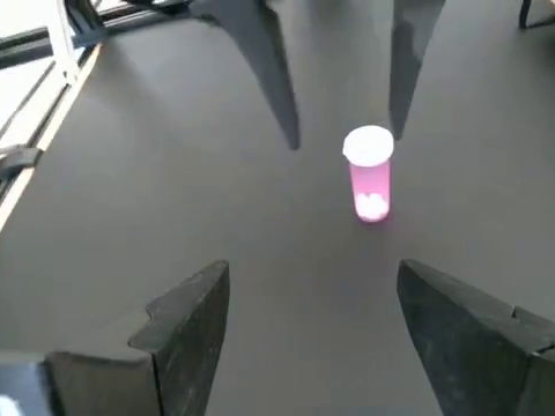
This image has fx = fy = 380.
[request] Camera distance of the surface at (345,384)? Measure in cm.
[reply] Roughly 18.9 centimeters
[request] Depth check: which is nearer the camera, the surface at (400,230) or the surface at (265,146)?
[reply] The surface at (400,230)
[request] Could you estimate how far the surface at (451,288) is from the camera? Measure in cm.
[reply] Roughly 8.3 centimeters
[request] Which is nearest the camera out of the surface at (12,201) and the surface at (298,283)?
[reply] The surface at (298,283)
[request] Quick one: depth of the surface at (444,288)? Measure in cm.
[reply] Roughly 8.3 centimeters
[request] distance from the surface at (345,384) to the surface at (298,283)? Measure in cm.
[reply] Roughly 6.4 centimeters
